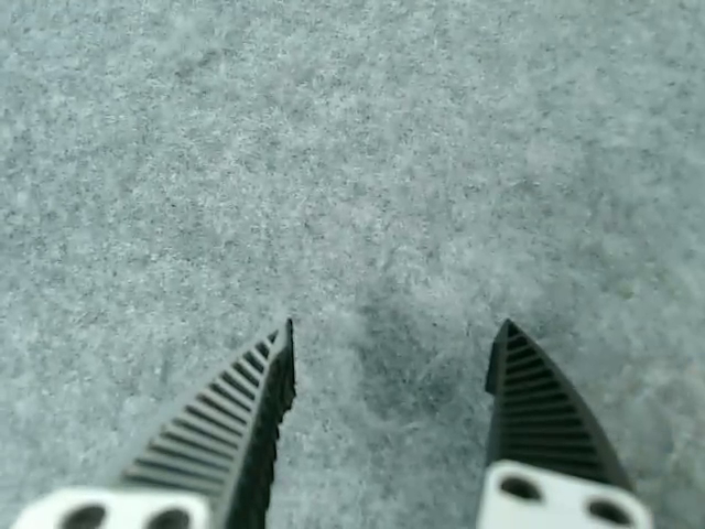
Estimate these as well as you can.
Which is further into the scene, point 570,434 or point 311,111? Answer in a sentence.
Point 311,111 is the more distant one.
Which is further into the scene, point 225,498 or point 199,312? Answer in a sentence.
Point 199,312 is the more distant one.
Which is further into the scene, point 271,265 or point 550,432? Answer in a sentence.
Point 271,265 is the more distant one.
Please report the distance between the lens and point 148,386. Answer in a sentence.
Point 148,386 sits about 16.0 cm away.
Estimate the real-world distance between point 271,265 and point 311,111. Answer in a sentence.
My estimate is 5.5 cm.
